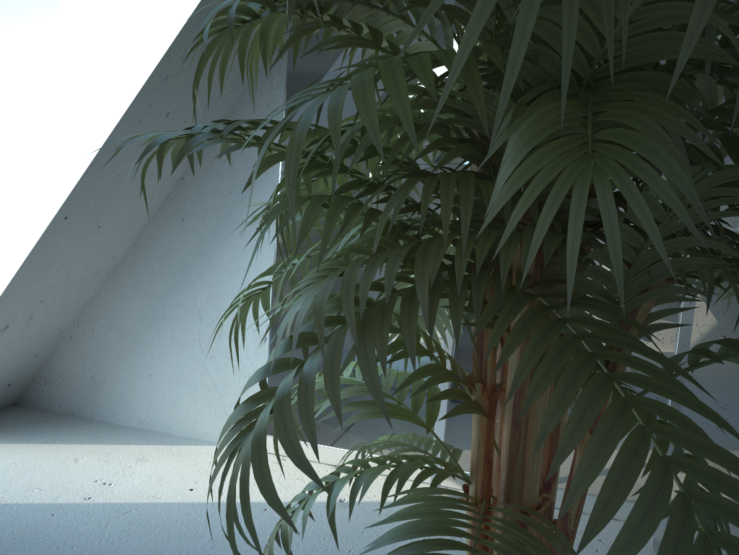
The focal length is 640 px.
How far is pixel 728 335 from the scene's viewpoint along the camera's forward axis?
2.28 m

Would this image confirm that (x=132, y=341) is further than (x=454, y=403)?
Yes

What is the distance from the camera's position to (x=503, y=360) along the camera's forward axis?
20.4 inches

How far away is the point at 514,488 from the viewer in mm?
666

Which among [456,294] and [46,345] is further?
[46,345]

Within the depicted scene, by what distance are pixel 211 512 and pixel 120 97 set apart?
111 centimetres

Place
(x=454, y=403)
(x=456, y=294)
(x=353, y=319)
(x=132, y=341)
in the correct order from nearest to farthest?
(x=353, y=319) < (x=456, y=294) < (x=454, y=403) < (x=132, y=341)

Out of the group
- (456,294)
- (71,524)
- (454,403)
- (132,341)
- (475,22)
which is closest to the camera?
(475,22)

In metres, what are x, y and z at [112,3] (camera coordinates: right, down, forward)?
(-0.66, -0.71, 1.66)

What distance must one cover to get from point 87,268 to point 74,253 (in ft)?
0.44

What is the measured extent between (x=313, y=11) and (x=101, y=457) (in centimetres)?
170

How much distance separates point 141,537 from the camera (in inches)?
60.8

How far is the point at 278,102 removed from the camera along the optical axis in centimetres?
202

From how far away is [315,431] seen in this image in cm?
49

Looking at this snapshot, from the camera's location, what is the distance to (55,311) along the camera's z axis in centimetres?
214

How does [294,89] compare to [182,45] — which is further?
[294,89]

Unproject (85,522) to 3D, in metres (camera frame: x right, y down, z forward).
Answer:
(-0.71, 0.61, 1.59)

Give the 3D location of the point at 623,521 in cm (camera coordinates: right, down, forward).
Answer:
(73, 70, 183)

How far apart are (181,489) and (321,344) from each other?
1496 millimetres

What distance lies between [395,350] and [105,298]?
6.01 feet

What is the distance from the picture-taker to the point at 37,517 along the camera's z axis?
5.25ft

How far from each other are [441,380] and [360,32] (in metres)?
0.39

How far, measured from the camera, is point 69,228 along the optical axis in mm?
1858
